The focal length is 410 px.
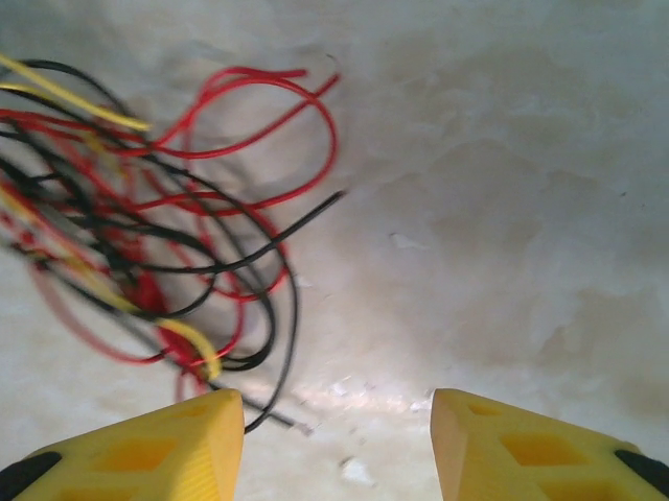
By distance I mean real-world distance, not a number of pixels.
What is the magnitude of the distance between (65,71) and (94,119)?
3.2 cm

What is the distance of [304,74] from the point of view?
18.9cm

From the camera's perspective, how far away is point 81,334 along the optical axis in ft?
0.78

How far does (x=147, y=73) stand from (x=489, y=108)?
17.0 centimetres

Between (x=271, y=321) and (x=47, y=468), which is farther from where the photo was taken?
(x=271, y=321)

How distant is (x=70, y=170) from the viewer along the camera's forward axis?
0.19 metres

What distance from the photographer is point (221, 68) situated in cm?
20.1

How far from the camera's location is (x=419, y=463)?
19.2cm

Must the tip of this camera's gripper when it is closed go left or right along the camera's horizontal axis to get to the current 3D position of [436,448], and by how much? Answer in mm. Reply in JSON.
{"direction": "right", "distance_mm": 22}

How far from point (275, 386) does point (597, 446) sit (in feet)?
0.54

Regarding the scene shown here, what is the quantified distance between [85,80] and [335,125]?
5.46 inches

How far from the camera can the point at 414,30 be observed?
0.18 m

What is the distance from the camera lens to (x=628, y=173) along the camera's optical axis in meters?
0.16

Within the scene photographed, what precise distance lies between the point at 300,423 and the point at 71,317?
0.15 meters

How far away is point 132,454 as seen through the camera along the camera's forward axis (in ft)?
0.23

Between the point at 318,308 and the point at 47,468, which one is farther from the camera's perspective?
the point at 318,308

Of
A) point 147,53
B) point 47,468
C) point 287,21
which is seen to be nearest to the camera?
point 47,468

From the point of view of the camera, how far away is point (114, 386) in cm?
23.5

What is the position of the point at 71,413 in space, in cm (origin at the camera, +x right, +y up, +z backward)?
(-15.9, -9.6, -24.6)

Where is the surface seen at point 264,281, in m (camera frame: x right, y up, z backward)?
(-0.035, -0.013, -0.204)

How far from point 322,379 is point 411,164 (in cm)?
11.0

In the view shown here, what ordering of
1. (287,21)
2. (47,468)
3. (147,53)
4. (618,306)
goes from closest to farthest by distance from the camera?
(47,468), (618,306), (287,21), (147,53)

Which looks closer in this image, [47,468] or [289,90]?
[47,468]

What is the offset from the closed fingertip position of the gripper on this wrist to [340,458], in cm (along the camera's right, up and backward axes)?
(0.2, -6.6, -10.9)

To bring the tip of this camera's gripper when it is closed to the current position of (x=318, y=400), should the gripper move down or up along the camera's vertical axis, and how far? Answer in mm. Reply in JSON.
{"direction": "down", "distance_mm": 36}

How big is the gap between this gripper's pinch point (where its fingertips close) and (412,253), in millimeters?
104

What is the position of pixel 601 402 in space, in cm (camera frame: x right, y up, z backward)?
(11.1, -6.1, -16.9)
